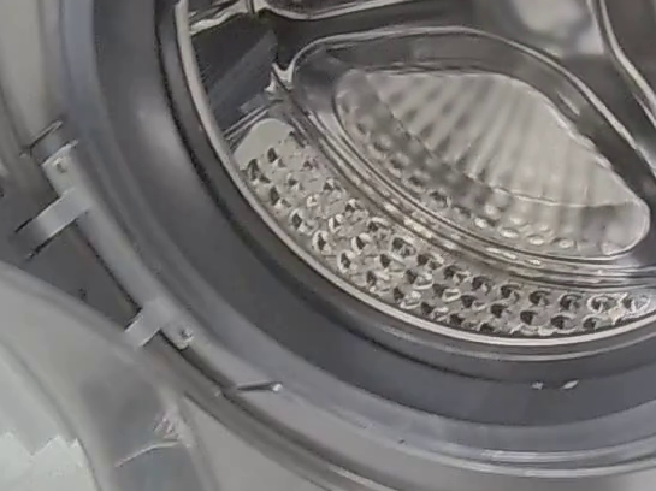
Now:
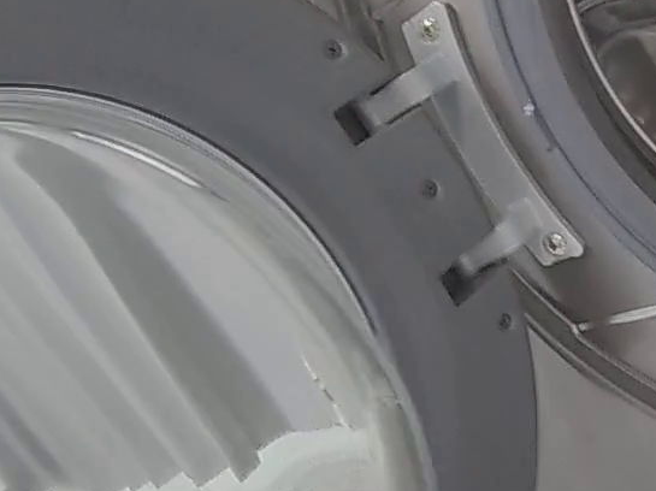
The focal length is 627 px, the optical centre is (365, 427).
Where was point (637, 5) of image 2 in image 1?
[351, 50]
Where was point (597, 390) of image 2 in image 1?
[246, 445]
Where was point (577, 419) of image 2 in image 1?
[242, 459]
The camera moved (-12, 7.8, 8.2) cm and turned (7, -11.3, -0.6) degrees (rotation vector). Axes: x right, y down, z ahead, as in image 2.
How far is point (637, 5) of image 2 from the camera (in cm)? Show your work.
Same point in image 1: (351, 50)
Lens distortion: too large to triangulate
Depth ≈ 41.6 cm
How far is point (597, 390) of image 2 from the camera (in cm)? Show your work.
Same point in image 1: (246, 445)
Lens distortion: too large to triangulate
Depth ≈ 32.3 cm
